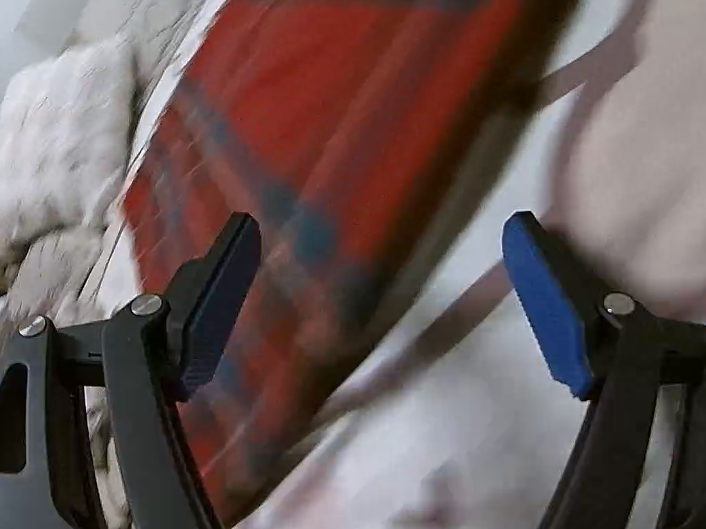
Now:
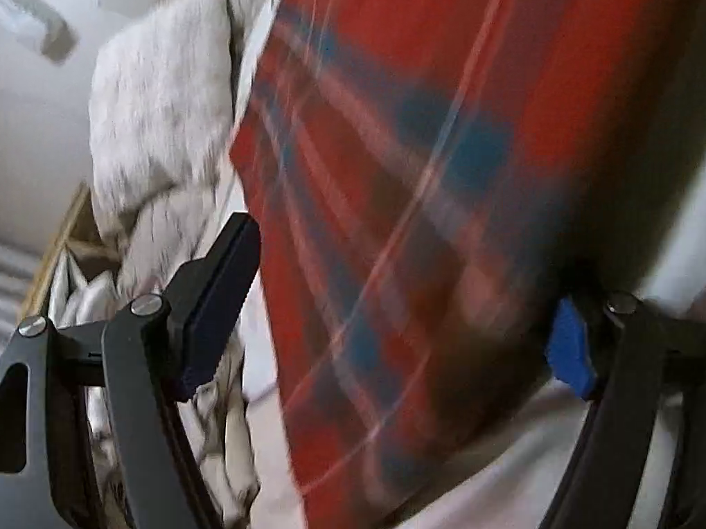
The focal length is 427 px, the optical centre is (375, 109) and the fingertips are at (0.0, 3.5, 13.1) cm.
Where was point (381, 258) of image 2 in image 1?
[244, 306]
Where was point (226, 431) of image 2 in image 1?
[108, 452]
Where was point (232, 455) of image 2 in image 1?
[113, 472]
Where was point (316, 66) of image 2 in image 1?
[207, 144]
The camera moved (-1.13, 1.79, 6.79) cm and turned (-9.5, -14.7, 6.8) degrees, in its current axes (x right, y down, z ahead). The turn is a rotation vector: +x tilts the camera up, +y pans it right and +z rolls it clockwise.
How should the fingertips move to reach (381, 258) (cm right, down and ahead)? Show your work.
Same point in image 1: (244, 306)
Lens distortion: too large to triangulate
Depth by eye ≈ 15.3 cm
Right of the camera ≈ 0.2 cm
Down from the camera ≈ 5.6 cm
Offset = (right, down, depth) − fingertips = (0.2, 5.6, 15.3) − (0.0, 3.5, 13.1) = (0.2, 2.1, 2.2) cm
Between the fingers? no
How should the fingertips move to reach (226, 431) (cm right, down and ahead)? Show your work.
Same point in image 1: (108, 452)
Lens distortion: too large to triangulate
Depth by eye ≈ 24.6 cm
Right of the camera ≈ -11.5 cm
Down from the camera ≈ 25.0 cm
Offset = (right, down, depth) − fingertips = (-11.5, 25.0, 24.6) − (0.0, 3.5, 13.1) = (-11.5, 21.5, 11.5) cm
Between the fingers? no
